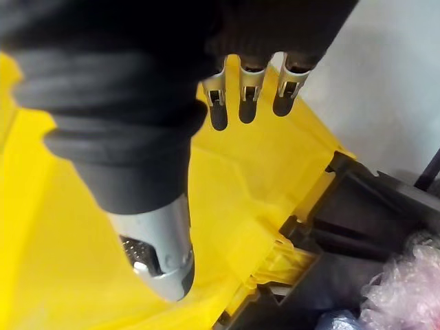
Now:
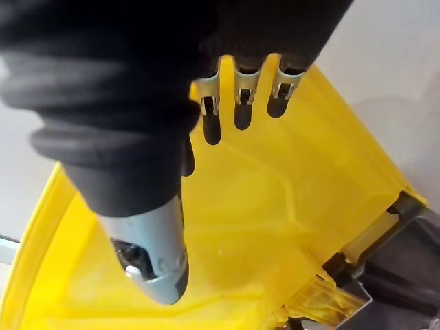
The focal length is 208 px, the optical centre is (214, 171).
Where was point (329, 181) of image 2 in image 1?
[273, 148]
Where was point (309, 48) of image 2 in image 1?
on the gripper
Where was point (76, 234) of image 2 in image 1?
[23, 230]
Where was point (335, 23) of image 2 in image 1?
on the gripper
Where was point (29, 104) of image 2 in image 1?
on the gripper
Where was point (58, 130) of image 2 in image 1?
on the gripper
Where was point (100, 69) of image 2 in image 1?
on the gripper
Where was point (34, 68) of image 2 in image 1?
on the gripper
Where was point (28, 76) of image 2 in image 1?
on the gripper
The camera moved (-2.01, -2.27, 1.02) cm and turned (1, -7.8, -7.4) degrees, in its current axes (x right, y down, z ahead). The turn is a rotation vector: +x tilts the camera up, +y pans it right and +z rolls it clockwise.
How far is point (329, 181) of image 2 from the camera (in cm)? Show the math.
In image 1: (273, 148)
Lens distortion: small
With the camera's turn undone = (273, 148) rotated by (-1, 7.8, 7.4) degrees = (307, 161)
Parallax in x = 307 - 329 = -22 px
Pixels from centre = 307 - 214 = 93 px
Depth = (focal length * move right - pixels from centre * move ahead) / parallax = (208 * (-2.01) - 93 * 1.02) / (-22) = (-418.08 - 94.86) / (-22) = -512.94 / (-22) = 23.3 cm
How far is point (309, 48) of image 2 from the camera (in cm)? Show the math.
In image 1: it moves with the camera, so can't triangulate
Depth by eye ~ 6.8 cm
